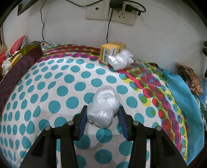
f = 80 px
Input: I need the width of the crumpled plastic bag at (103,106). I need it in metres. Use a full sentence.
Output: From the image, the width of the crumpled plastic bag at (103,106) is estimated at 0.036 metres.
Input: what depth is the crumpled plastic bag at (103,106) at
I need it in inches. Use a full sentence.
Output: The crumpled plastic bag at (103,106) has a depth from the camera of 3.8 inches.
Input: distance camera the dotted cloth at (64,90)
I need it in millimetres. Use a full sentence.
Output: Measured from the camera, the dotted cloth at (64,90) is 142 millimetres away.
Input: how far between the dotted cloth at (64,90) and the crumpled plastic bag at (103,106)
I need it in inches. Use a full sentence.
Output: Taking depth into account, the dotted cloth at (64,90) and the crumpled plastic bag at (103,106) are 3.5 inches apart.
